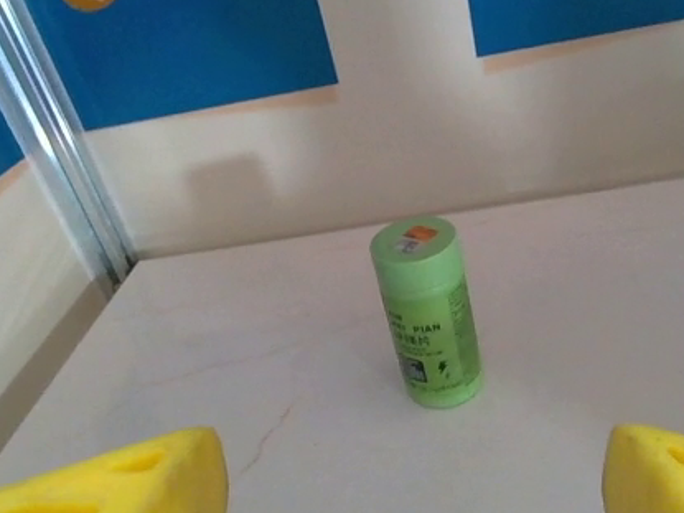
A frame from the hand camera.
Has the point at [379, 380] got more than 36 inches of space between it and the camera? (Y/N) Answer: N
Has the green cylinder at [427, 310] got more than 5.8 inches of space between it and the camera? (Y/N) Answer: Y
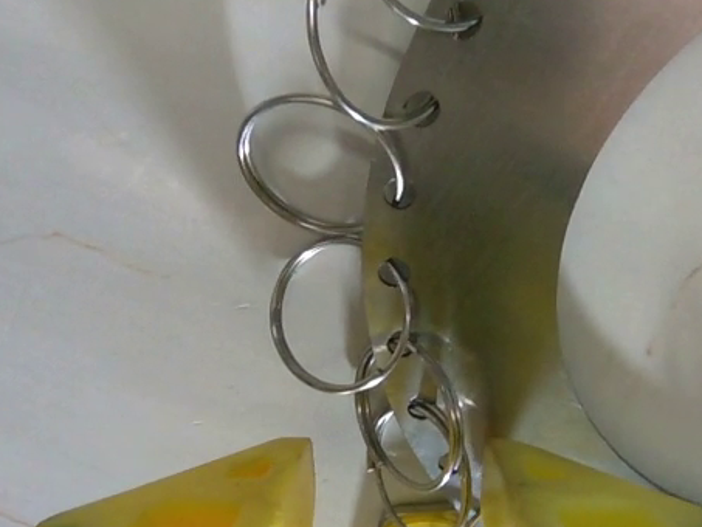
Has the point at [267, 208] got more than 1.5 inches of space between it and the camera? (Y/N) Answer: Y
Has the point at [301, 192] got more than 2 inches of space between it and the camera? (Y/N) Answer: Y
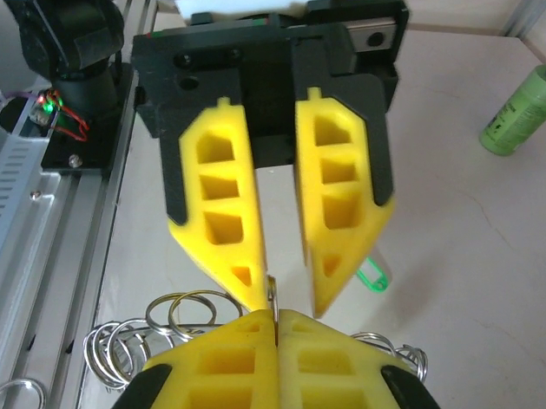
Has the green tag at [371, 276] got more than 9.7 inches of space between it and the camera? (Y/N) Answer: Y
Has the point at [378, 166] got more than 6.6 inches of space between it and the camera? (Y/N) Answer: N
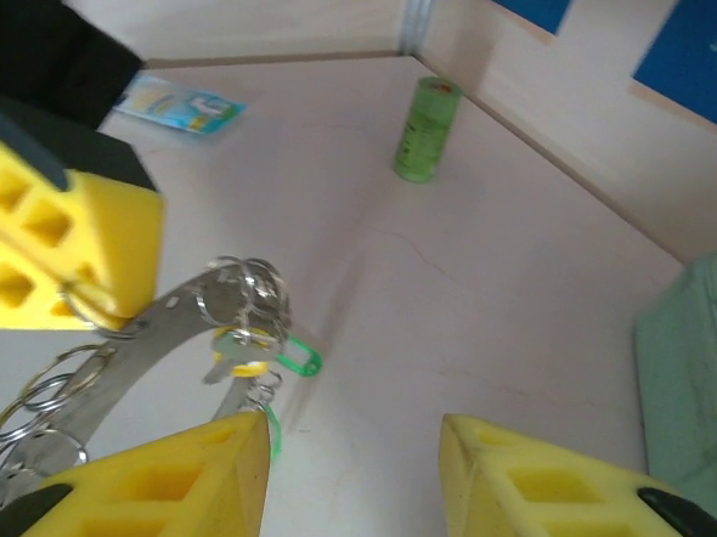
Has the small green-tagged metal key at [294, 360] got more than 8.5 inches of space between it and the camera? (Y/N) Answer: Y
Has the point at [380, 27] got more than 20 inches of space between it and the camera? (Y/N) Answer: Y
